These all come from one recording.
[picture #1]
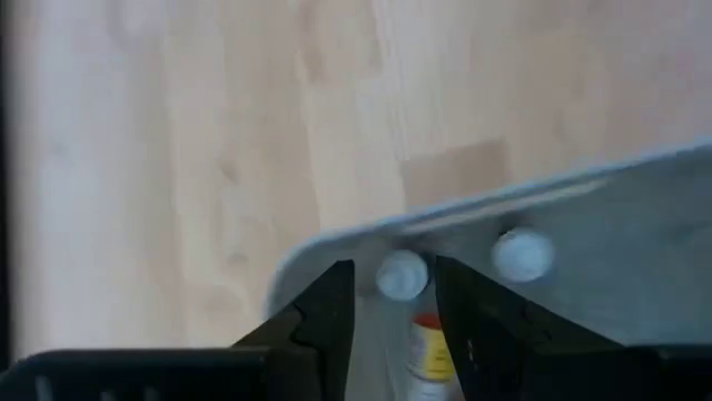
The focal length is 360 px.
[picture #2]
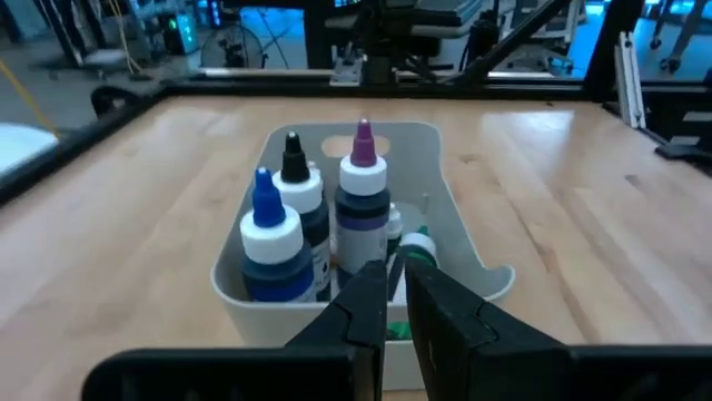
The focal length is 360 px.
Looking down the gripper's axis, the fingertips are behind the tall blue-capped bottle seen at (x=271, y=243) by 4.4 cm.
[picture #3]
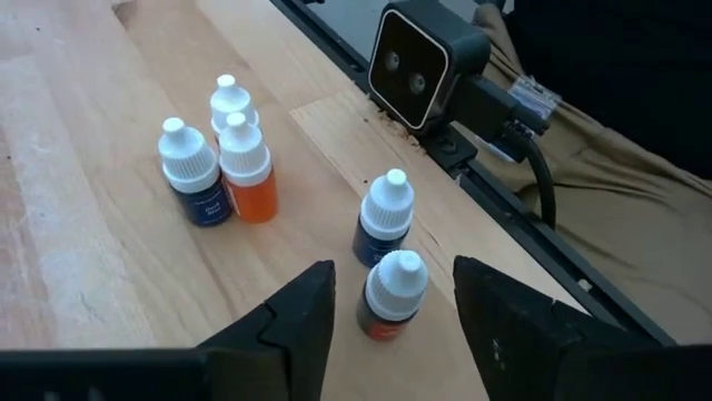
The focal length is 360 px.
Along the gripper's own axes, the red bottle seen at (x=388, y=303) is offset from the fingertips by 0.2 cm left, 0.5 cm down and 1.1 cm back.
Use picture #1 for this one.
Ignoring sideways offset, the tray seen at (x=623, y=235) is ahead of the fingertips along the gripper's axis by 2.7 cm.
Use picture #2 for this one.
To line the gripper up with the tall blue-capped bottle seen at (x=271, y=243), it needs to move 4.8 cm left.
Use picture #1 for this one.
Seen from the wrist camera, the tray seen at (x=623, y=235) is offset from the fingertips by 9.0 cm right.
